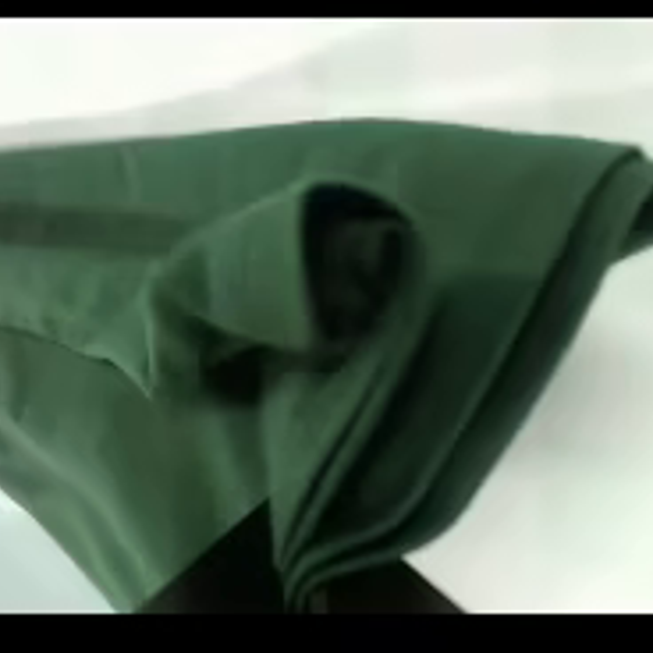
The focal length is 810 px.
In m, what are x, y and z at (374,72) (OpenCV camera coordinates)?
(0.014, -0.072, 0.236)

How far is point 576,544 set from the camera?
244 mm

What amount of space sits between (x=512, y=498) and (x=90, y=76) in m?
0.220

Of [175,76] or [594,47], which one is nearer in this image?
[594,47]

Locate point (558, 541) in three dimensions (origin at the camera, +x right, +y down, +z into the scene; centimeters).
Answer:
(7.0, 6.5, 24.8)

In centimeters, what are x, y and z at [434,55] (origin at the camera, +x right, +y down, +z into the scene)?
(2.9, -7.3, 22.3)

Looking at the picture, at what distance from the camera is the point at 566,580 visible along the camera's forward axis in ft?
0.821

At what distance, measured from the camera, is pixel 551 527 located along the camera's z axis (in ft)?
0.812

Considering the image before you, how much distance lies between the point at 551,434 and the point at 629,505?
1.11 inches

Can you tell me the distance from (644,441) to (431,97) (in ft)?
0.361

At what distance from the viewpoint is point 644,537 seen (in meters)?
0.231

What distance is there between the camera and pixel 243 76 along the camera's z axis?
0.874 feet

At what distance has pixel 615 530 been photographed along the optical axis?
0.772 ft

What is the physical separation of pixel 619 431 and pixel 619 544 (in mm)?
36

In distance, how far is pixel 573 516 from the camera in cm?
24.2

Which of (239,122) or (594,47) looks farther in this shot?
(239,122)

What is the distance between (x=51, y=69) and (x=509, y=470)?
236 millimetres

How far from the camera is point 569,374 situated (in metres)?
0.230

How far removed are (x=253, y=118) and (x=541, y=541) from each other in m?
0.162

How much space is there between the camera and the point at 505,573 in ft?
0.860
